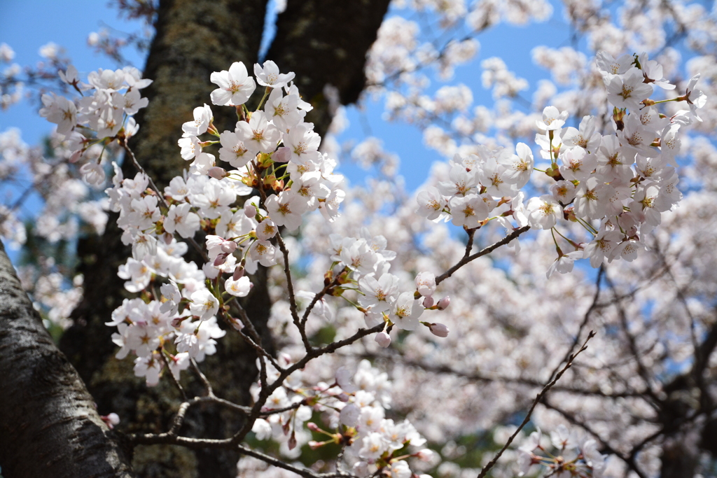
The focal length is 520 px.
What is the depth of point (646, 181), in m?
0.40
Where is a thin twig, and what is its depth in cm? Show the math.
Pixel: (292, 294)
Endpoints: (277, 231), (307, 351)
Size in the image = √((307 − 277)² + (351 − 231)²) = 124 px
Actual size ≈ 9.4 cm
Depth = focal length × actual size ÷ size in the image = 520 × 9.4 ÷ 124 = 39.4 cm
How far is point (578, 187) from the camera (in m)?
0.39
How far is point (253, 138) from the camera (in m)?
0.38
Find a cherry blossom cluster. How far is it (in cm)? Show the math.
Pixel: (247, 225)
Endpoints: (124, 241), (342, 199)
Size in the image = √((342 − 124)² + (241 − 199)²) = 222 px
Actual size ≈ 18.0 cm
Depth = focal length × actual size ÷ size in the image = 520 × 18.0 ÷ 222 = 42.2 cm
